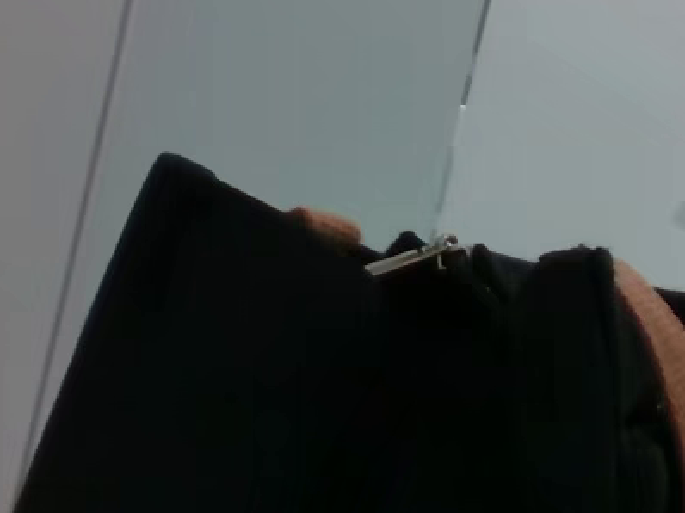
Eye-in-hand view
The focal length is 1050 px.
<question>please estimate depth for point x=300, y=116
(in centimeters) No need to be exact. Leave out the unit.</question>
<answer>72</answer>
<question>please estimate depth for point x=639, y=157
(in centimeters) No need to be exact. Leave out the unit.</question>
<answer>87</answer>
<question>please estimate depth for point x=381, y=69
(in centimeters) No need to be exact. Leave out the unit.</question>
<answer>79</answer>
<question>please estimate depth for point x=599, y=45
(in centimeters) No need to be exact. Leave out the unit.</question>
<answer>89</answer>
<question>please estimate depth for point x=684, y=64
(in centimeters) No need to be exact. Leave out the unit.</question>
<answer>86</answer>
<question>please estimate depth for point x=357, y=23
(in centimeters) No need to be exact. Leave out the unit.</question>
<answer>75</answer>
